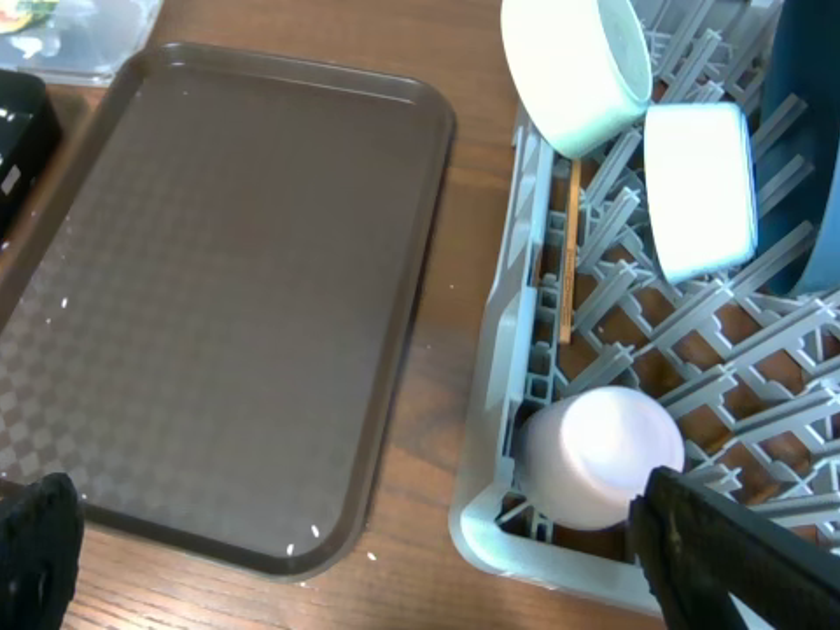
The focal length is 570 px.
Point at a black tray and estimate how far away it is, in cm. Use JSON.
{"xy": [175, 366], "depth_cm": 39.5}
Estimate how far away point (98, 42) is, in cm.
48.4
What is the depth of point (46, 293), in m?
0.422
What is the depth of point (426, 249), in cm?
43.2
